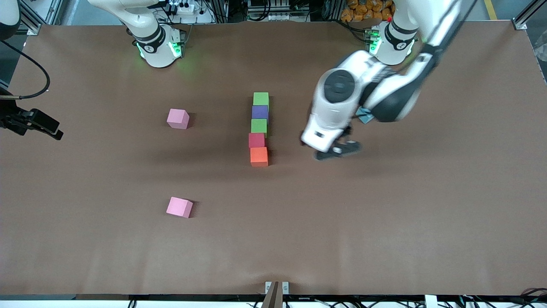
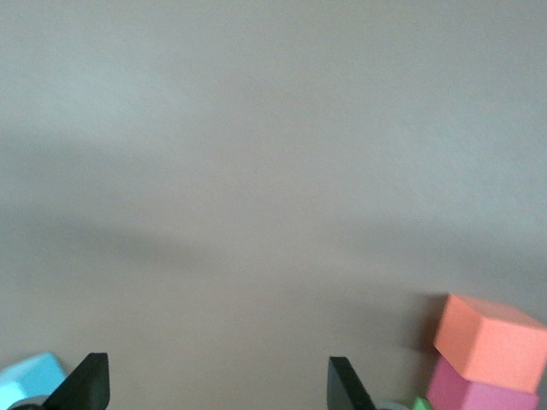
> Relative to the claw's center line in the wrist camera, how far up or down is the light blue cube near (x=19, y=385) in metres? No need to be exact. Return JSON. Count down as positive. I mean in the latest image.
{"down_m": 0.11}
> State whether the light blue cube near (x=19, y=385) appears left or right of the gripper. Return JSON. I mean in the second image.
{"result": "left"}
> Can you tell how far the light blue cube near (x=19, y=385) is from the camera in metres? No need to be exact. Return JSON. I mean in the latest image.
{"result_m": 0.37}
